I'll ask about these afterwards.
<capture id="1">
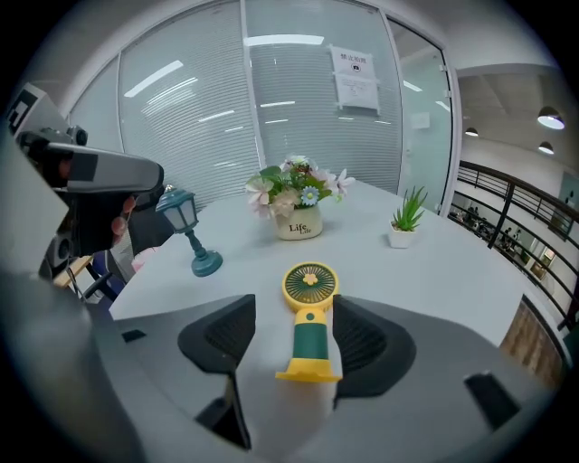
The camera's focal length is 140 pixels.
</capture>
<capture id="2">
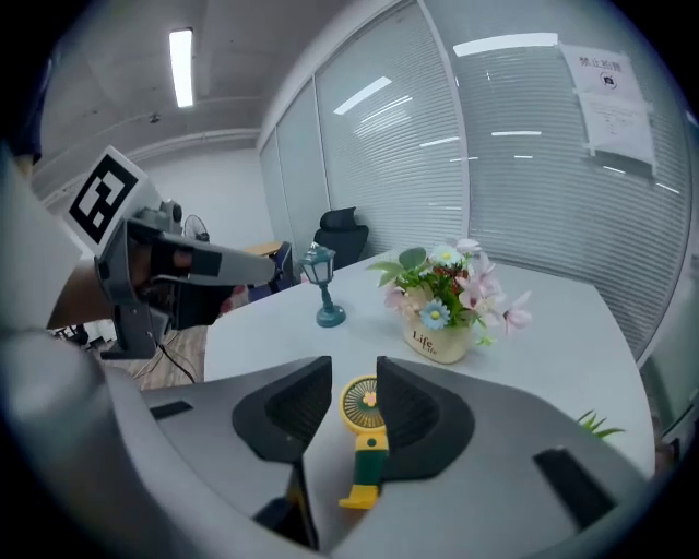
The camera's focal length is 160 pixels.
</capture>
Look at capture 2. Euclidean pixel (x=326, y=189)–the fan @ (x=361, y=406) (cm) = 154.3
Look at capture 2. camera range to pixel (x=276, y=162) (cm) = 203.6
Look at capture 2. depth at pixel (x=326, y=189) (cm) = 135.6
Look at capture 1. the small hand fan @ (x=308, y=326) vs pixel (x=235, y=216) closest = small hand fan @ (x=308, y=326)
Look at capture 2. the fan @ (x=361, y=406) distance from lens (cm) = 16.5
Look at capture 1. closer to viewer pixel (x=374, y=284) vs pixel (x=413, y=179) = pixel (x=374, y=284)
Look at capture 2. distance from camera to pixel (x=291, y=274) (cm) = 142.0
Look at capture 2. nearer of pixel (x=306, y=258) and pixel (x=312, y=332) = pixel (x=306, y=258)
